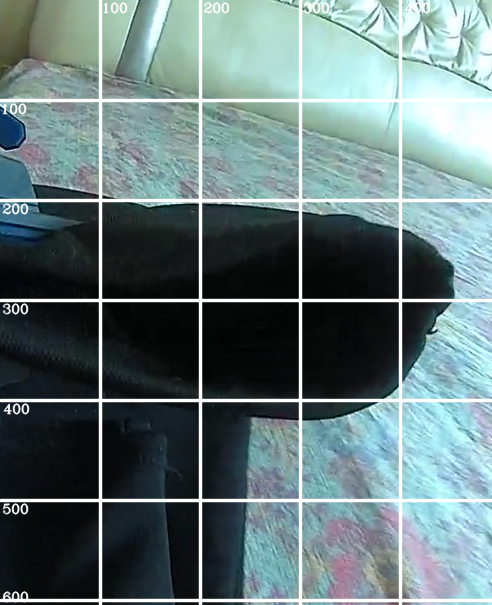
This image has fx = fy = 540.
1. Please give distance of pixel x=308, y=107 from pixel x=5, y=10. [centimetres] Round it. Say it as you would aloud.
Seventy-six centimetres.
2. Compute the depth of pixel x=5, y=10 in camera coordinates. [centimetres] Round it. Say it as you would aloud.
Ninety-eight centimetres.
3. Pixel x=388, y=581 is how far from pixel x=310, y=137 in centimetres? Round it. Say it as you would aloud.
One hundred eight centimetres.
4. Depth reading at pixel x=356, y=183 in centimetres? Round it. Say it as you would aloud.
Ninety-eight centimetres.
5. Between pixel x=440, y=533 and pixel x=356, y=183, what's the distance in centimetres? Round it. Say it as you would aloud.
Seventy-nine centimetres.
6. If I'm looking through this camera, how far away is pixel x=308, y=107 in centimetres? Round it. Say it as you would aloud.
One hundred twenty-five centimetres.
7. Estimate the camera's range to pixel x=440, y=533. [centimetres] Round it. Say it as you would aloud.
Twenty-eight centimetres.
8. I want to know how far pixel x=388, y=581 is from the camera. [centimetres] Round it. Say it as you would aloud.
Twenty-four centimetres.
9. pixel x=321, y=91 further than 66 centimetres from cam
Yes.
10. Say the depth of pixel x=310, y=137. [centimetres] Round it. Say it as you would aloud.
One hundred nineteen centimetres.
